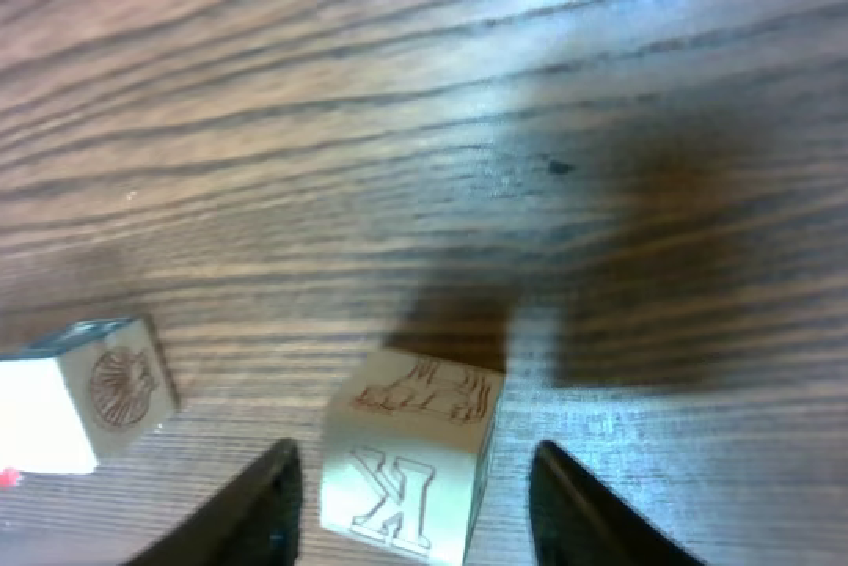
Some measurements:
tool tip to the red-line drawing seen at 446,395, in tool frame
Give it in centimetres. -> right by 0.7 cm, up by 0.8 cm, forward by 1.2 cm
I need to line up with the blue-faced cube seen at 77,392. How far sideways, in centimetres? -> left by 8.2 cm
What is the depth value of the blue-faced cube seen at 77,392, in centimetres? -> approx. 12.3 cm
